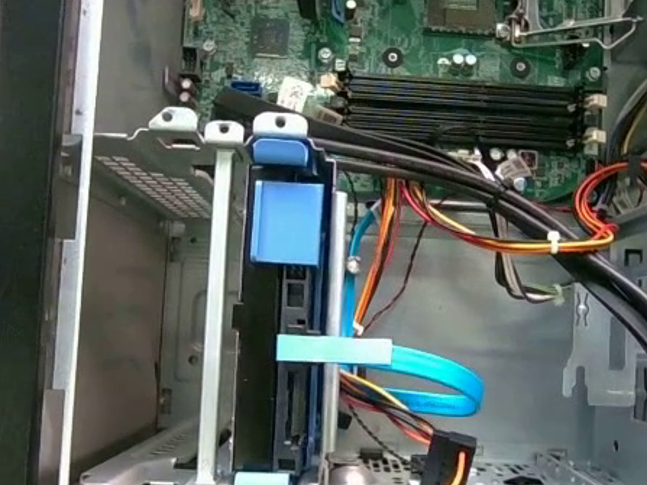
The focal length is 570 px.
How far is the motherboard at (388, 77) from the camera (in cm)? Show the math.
Actual size ≈ 24.3 cm
Opposite edges: (181, 77), (604, 77)
Apparent size = 604 − 181 = 423 px
Depth = focal length × actual size ÷ apparent size = 570 × 24.3 ÷ 423 = 32.7 cm
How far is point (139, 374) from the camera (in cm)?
28.7
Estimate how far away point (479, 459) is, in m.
0.336
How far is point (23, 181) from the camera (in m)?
0.163
